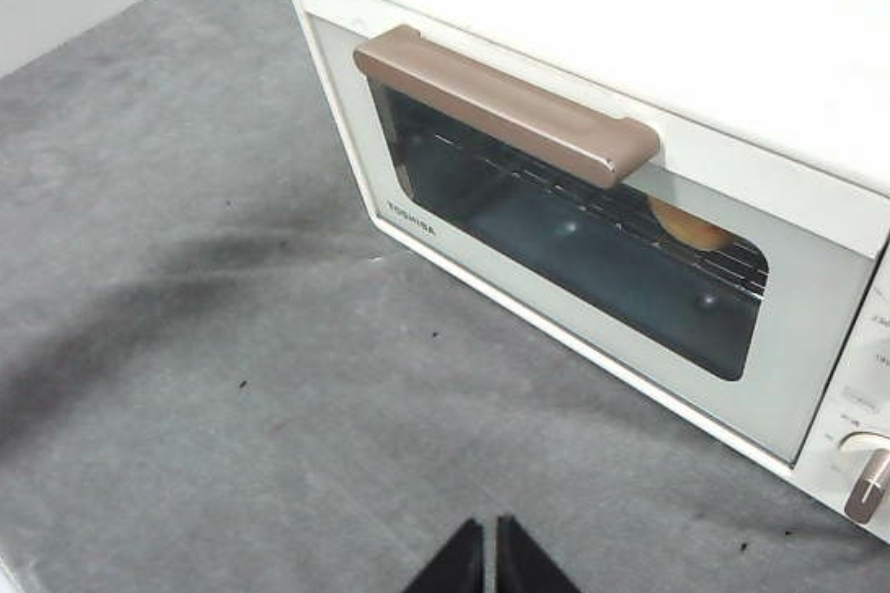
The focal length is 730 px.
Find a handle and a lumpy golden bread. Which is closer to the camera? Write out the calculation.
Handle: pixel (594, 147), depth ≈ 25.3 cm
Lumpy golden bread: pixel (698, 233), depth ≈ 29.7 cm
Compare the depths: 25.3 < 29.7
Closer to the camera: handle
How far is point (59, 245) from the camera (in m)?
0.565
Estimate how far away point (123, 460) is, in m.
0.439
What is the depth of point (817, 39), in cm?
25.1
